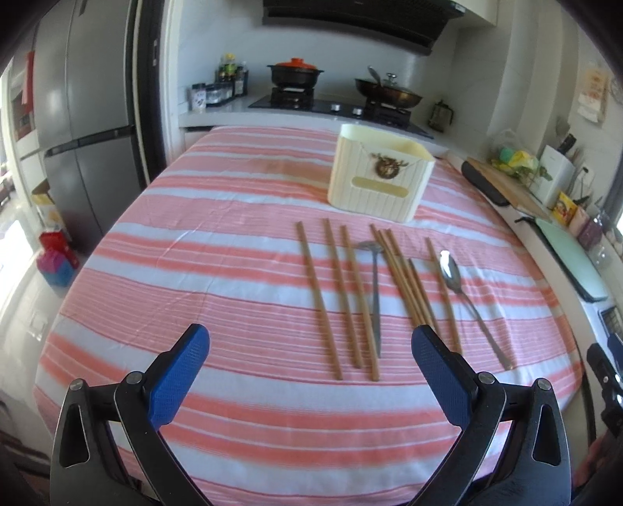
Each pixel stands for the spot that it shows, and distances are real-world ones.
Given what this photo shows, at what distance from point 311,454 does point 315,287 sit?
0.182 m

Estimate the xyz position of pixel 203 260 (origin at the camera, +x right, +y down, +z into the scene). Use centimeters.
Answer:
(-13.4, 0.4, 28.3)

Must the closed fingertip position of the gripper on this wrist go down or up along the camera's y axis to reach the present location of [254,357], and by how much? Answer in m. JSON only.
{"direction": "down", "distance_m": 0.058}

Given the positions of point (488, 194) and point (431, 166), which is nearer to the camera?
point (431, 166)

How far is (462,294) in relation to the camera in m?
0.297

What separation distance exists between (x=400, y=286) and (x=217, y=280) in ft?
0.737

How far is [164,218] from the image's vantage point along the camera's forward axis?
1.093 feet

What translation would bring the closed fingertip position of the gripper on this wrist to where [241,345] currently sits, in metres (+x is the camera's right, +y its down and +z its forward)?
(-0.065, 0.049, 0.084)

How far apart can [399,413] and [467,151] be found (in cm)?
112.6

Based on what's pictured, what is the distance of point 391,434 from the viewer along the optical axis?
0.161m

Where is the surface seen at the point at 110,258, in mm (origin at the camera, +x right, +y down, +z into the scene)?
(-286, 1, 258)

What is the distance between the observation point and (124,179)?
75.9 cm

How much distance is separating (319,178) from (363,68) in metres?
1.041

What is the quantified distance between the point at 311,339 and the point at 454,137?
129.5 cm

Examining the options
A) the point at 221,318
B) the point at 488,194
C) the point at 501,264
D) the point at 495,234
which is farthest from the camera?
the point at 488,194

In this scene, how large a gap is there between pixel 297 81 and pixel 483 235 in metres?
0.895

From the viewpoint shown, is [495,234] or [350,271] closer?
[350,271]

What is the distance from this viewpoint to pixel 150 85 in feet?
1.671

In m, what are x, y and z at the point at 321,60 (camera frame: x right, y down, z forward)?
(0.064, -1.054, 0.962)

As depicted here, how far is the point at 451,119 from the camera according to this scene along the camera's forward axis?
987 mm

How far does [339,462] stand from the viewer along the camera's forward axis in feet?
0.464

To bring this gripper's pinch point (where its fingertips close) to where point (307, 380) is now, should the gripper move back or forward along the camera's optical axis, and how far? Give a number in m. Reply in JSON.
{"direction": "forward", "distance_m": 0.066}

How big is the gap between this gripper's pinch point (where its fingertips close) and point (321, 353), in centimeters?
10.7

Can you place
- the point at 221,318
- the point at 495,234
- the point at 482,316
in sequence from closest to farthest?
the point at 221,318 < the point at 482,316 < the point at 495,234

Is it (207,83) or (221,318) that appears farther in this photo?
(207,83)

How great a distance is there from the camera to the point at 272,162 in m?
0.507

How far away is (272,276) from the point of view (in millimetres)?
283
